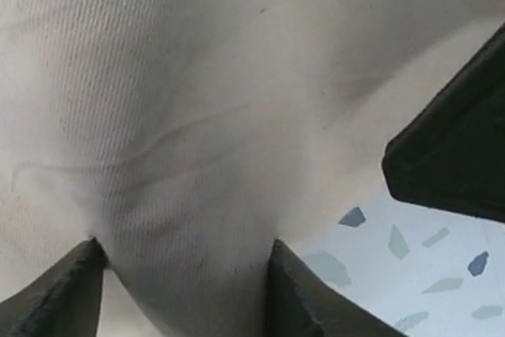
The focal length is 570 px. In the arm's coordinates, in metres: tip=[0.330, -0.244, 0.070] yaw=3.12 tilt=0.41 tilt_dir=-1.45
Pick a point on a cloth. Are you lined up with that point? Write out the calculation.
Cloth: at (145, 25)
Spot straight below the gripper: (186, 234)
Error right in the image ≈ -0.011 m
Error up in the image ≈ 0.053 m
Image right, in the arm's axes = (cos(yaw), sin(yaw)) = (cos(3.12), sin(3.12)) = (-1.000, 0.022)
Image up, in the arm's axes = (-sin(yaw), cos(yaw)) = (-0.022, -1.000)
Move = error right × image right + error up × image up = -0.011 × (-1.000, 0.022) + 0.053 × (-0.022, -1.000) = (0.010, -0.053) m
New position = tip + move = (0.330, -0.244) + (0.010, -0.053) = (0.340, -0.297) m
Length of the move = √(0.010² + (-0.053)²) = 0.054 m
Lined up (within 0.02 m)? 0.054 ≥ 0.02, so no
